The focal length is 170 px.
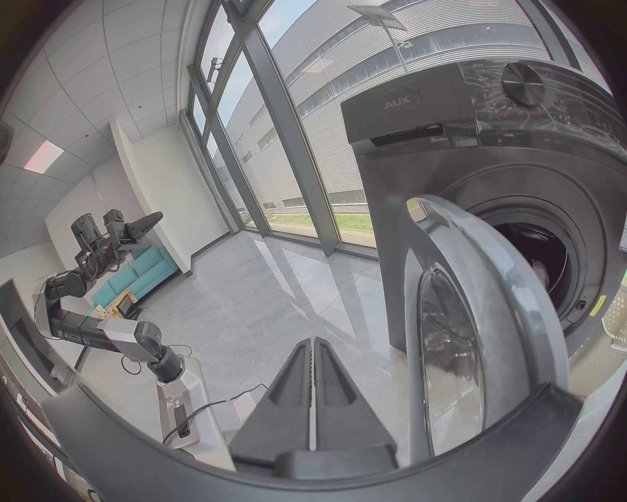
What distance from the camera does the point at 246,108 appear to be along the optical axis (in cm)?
132.0

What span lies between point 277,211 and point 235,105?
1.343 metres

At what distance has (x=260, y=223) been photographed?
8.277 feet

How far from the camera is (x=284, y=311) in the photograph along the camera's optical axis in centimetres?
106.9

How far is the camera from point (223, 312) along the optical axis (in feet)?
4.230

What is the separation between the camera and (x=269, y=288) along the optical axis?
1.362m

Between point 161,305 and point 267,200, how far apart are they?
2.119 meters

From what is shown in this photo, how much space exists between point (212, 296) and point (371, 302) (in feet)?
5.009

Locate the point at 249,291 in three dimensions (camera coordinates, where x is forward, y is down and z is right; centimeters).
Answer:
(143.1, 36.5, -55.1)

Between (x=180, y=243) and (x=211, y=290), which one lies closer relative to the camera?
(x=211, y=290)

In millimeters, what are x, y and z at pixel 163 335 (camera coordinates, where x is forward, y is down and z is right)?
(1242, 850, -1475)

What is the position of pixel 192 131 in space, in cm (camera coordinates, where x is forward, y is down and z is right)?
(257.2, -243.3, -244.0)

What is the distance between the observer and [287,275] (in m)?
1.441

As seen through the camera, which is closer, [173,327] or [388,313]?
[388,313]

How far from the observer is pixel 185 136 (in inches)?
101.72

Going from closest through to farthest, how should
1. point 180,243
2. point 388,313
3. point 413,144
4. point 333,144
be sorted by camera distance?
1. point 413,144
2. point 388,313
3. point 333,144
4. point 180,243

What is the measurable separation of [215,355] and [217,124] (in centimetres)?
266.0

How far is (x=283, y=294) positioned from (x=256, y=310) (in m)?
0.239

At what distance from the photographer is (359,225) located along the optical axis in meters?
1.224

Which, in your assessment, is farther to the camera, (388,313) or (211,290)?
(211,290)

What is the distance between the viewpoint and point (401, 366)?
1.800 ft

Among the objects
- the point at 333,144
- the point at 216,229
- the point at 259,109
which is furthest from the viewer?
the point at 216,229

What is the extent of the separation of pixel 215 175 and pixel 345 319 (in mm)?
3626
